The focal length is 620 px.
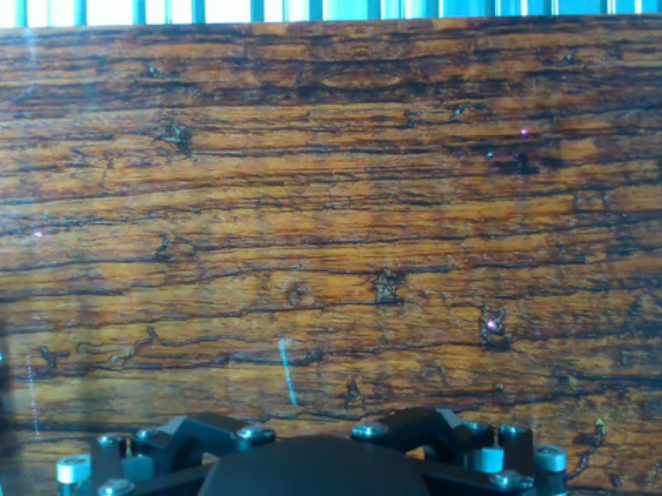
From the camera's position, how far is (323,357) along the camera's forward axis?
422 millimetres

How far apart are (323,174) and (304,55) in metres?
0.081

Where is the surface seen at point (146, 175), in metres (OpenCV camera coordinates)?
(-0.124, -0.049, 0.418)

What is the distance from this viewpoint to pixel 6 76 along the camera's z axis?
41.5cm

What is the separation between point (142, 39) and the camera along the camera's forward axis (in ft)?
1.372

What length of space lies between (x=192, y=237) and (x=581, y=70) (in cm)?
28.8

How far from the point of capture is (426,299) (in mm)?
424

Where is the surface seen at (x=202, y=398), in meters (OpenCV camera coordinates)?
(-0.087, 0.102, 0.420)

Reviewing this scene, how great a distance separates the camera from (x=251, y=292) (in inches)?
16.57

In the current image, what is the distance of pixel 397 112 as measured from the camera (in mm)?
424

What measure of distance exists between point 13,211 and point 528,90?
357mm

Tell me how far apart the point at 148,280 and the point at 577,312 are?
0.953ft

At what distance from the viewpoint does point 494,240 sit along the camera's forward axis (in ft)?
1.393

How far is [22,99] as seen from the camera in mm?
415

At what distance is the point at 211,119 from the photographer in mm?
420

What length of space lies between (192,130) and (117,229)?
0.274ft

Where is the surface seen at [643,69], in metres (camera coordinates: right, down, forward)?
(0.213, -0.122, 0.429)

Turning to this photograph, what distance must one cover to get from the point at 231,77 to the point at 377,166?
115 mm
